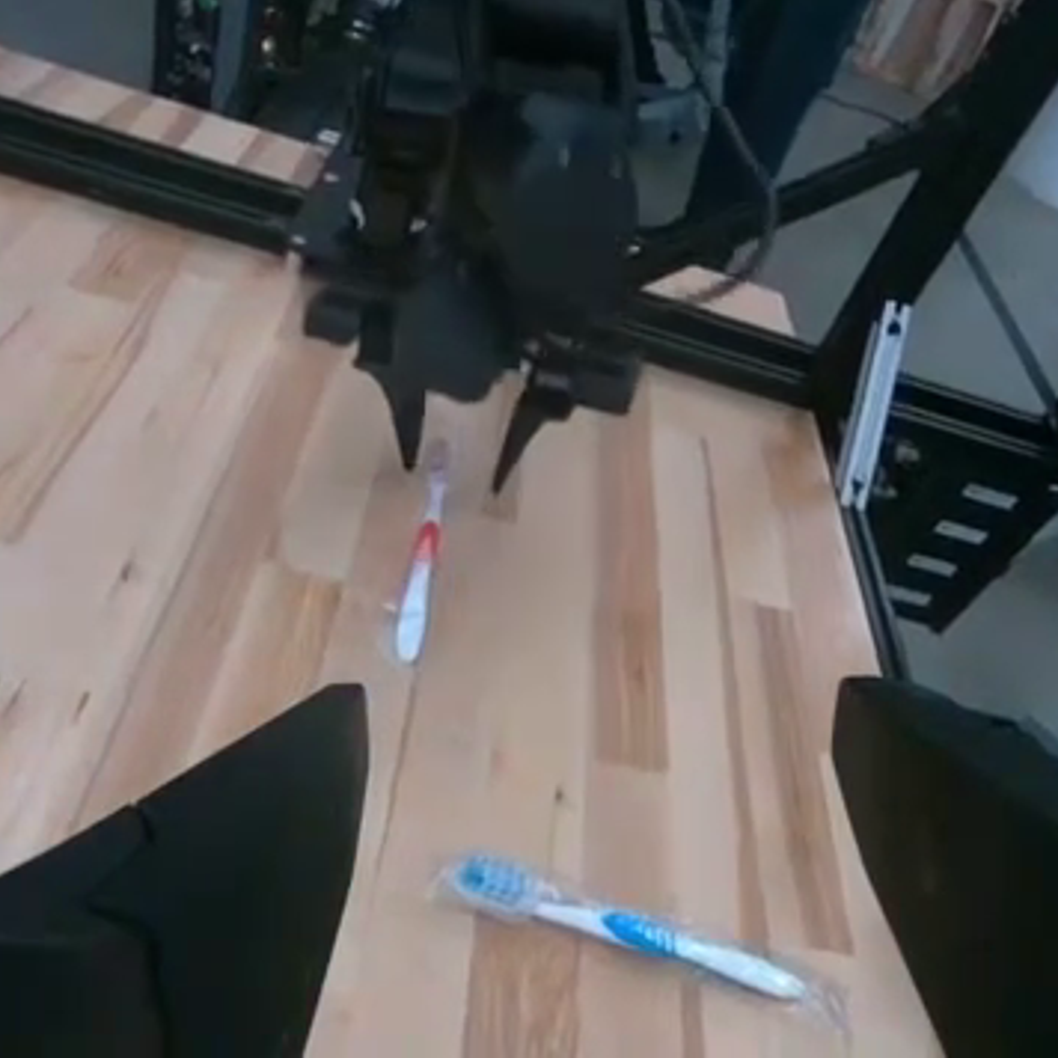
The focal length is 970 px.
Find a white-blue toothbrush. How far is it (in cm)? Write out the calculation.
Location: (491, 881)
Edges: (452, 871), (813, 991)
Size in the image = √((813 − 452)² + (991 − 871)²) = 380 px
Physical size ≈ 16.6 cm
Distance = focal length × physical size ÷ size in the image = 970 × 16.6 ÷ 380 = 42.4 cm
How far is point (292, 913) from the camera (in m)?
0.081
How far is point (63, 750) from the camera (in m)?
0.394
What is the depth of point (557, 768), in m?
0.458
